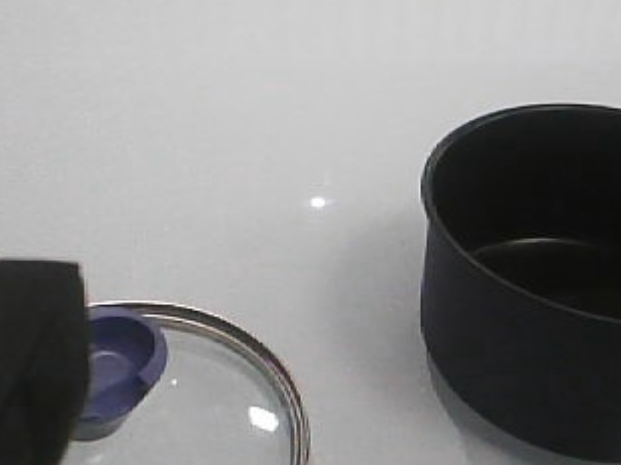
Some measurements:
(1) Where along the depth axis is point <363, 155>, counting from the camera? Reply in plain English.
Solution: The estimated depth of point <363, 155> from the camera is 61.5cm.
(2) Point <139, 341> from point <217, 357>, distance? Reply in plain English.
Solution: Point <139, 341> and point <217, 357> are 6.7cm apart.
(3) Need the closer of point <325, 57> and point <179, 279> to the camera. Reply in plain English.
Solution: Between point <325, 57> and point <179, 279>, the lens is nearest to point <179, 279>.
(4) Can you see whether point <139, 341> or point <207, 47> is farther from the camera? Reply in plain English.
Solution: Comparing how far point <139, 341> and point <207, 47> are from the camera, the farther is point <207, 47>.
(5) Not the pixel distance, the real one: how far is point <325, 57> from point <179, 279>? Reply in plain English.
Solution: Point <325, 57> and point <179, 279> sit about 26.4cm from each other.
